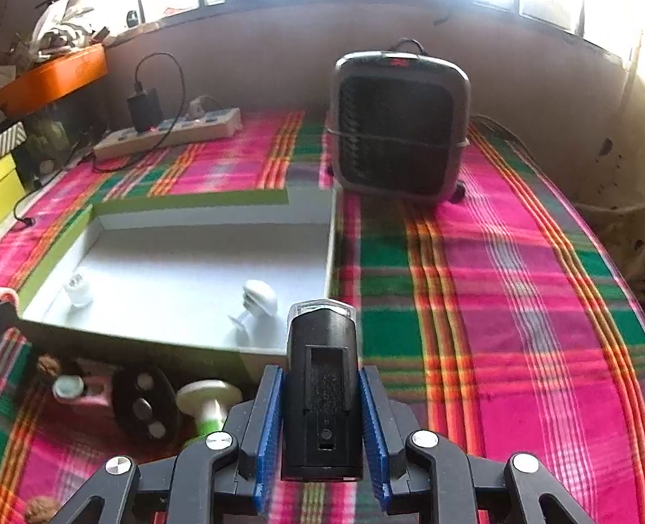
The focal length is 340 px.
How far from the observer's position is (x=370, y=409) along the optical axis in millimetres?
88

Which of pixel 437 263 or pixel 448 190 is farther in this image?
pixel 448 190

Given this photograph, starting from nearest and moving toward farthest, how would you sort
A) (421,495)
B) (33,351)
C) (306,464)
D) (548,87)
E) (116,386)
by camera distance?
(421,495), (306,464), (116,386), (33,351), (548,87)

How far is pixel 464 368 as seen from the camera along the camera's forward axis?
0.177m

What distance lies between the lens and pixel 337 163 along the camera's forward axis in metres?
0.297

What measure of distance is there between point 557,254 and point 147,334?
0.336 metres

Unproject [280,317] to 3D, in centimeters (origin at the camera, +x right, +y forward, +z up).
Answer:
(-2.6, 20.8, -3.4)

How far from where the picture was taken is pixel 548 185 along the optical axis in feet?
1.144

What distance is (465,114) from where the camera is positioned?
234 mm

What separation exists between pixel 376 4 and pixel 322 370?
569 mm

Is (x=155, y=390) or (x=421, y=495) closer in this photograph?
(x=421, y=495)

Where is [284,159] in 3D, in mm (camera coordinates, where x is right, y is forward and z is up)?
(-44, 385, 121)

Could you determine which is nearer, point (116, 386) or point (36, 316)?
point (116, 386)

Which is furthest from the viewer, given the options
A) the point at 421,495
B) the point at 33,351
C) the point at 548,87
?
the point at 548,87

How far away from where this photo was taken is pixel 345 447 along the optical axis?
3.60 inches

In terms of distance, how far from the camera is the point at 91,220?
274 millimetres

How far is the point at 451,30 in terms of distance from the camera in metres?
0.433

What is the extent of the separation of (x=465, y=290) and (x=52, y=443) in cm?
29.7

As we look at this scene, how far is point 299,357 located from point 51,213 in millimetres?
446

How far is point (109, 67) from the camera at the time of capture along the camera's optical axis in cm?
52.1

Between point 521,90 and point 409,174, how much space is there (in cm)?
41.5

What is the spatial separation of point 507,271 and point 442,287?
6.3 centimetres

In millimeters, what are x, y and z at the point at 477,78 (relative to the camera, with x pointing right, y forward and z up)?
(266, 475, 322)
